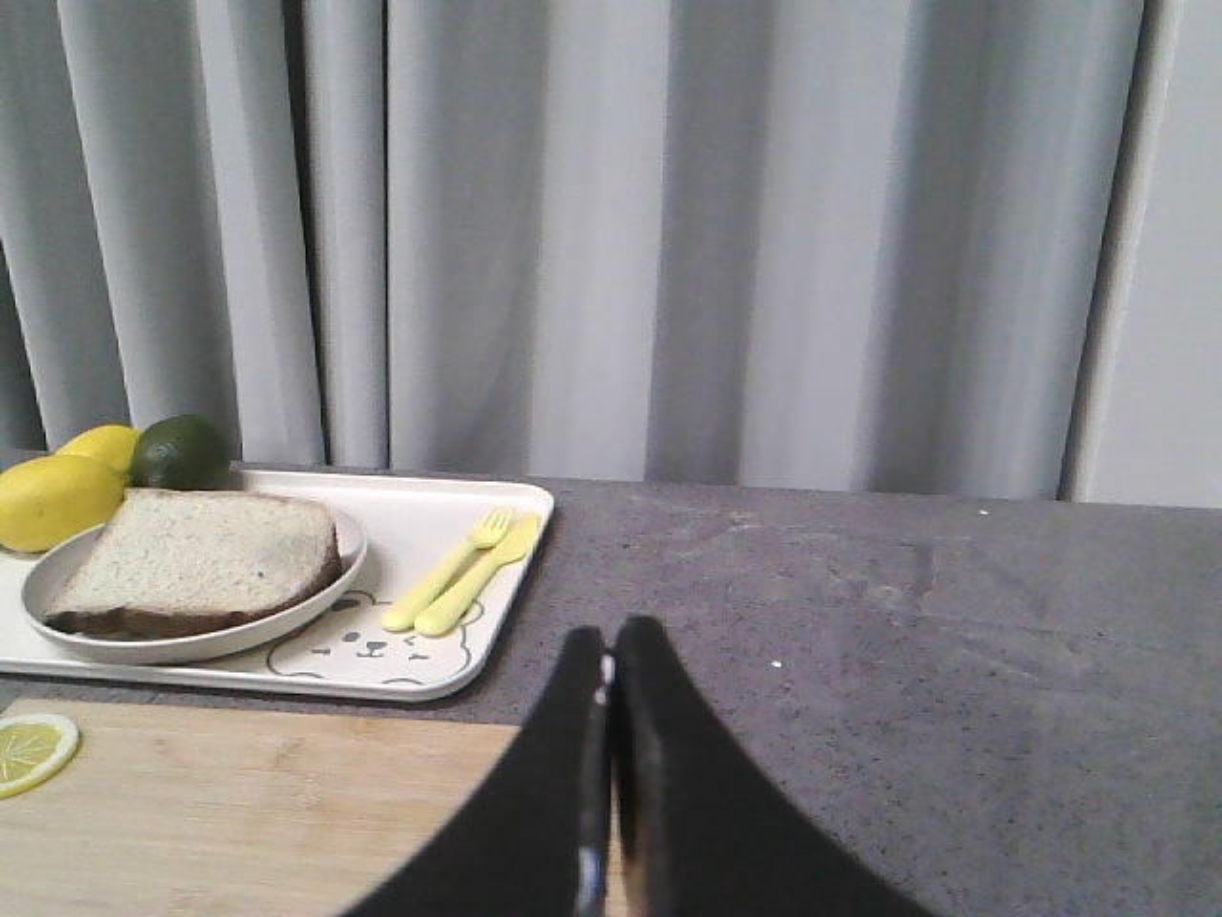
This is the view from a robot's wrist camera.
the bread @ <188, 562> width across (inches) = 6
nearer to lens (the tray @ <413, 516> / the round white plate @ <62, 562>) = round white plate
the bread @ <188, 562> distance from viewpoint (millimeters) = 545
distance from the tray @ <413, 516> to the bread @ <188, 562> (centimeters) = 19
